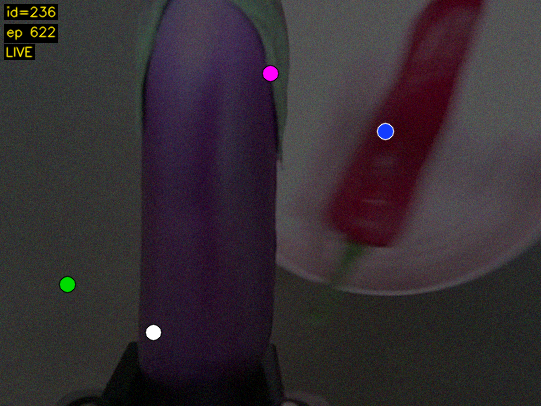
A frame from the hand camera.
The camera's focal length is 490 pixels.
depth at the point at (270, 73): 111 millimetres.
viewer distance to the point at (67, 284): 310 millimetres.
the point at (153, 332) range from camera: 124 millimetres.
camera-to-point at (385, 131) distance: 241 millimetres.
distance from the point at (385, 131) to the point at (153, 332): 161 millimetres.
